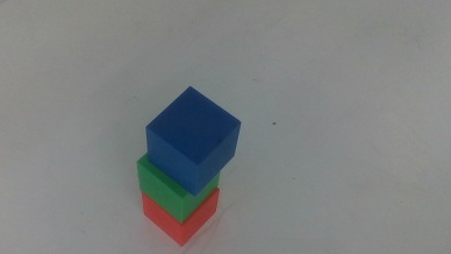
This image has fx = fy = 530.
Q1. Please check if the deep-blue cube's width goes beyond 1.1in.
A1. yes

